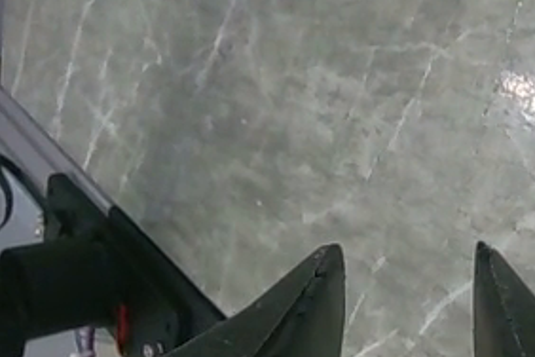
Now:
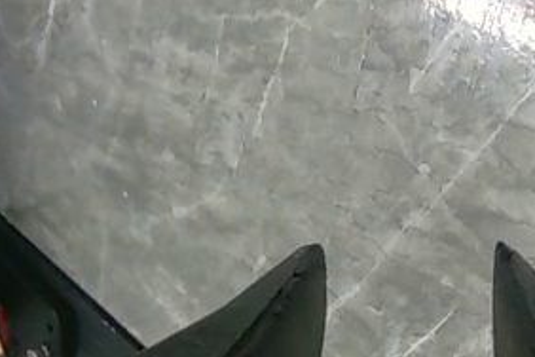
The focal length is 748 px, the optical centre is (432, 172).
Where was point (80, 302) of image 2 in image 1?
[198, 304]
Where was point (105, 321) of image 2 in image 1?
[219, 322]
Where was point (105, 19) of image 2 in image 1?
[266, 50]
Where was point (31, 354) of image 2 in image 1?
[147, 349]
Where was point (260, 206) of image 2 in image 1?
[386, 212]
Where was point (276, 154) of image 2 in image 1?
[406, 166]
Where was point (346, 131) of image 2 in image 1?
[473, 145]
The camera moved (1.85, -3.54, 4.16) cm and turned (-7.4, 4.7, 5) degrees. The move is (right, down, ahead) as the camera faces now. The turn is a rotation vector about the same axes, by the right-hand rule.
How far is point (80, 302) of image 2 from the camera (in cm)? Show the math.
In image 1: (198, 304)
Lens distortion: small
Corrected for the turn = (198, 304) rotated by (7.4, -4.7, -5) degrees = (142, 231)
Shift in y = 231 - 302 = -71 px
Pixels from centre = 231 - 172 = 59 px
Depth = (focal length * move down - pixels from centre * move ahead) / shift = (748 * (-3.54) - 59 * 4.16) / (-71) = (-2647.92 - 245.44) / (-71) = -2893.36 / (-71) = 40.8 cm
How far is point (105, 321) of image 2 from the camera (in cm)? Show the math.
In image 1: (219, 322)
Lens distortion: small
Corrected for the turn = (219, 322) rotated by (7.4, -4.7, -5) degrees = (166, 247)
Shift in y = 247 - 321 = -74 px
Pixels from centre = 247 - 172 = 75 px
Depth = (focal length * move down - pixels from centre * move ahead) / shift = (748 * (-3.54) - 75 * 4.16) / (-74) = (-2647.92 - 312) / (-74) = -2959.92 / (-74) = 40.0 cm
